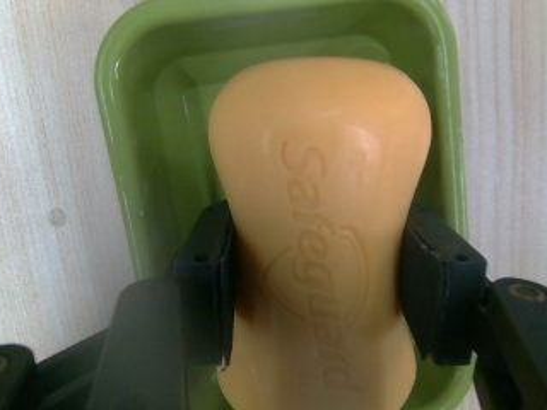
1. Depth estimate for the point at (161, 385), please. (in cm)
4.8
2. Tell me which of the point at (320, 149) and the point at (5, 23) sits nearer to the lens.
point at (320, 149)
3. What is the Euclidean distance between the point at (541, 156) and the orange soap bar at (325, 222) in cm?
11.8
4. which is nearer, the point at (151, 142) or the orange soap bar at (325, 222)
orange soap bar at (325, 222)
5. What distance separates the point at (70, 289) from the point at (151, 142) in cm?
6.8
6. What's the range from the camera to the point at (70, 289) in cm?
13.4
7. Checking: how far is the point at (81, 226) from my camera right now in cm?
13.0
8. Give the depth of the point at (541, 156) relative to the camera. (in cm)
13.8
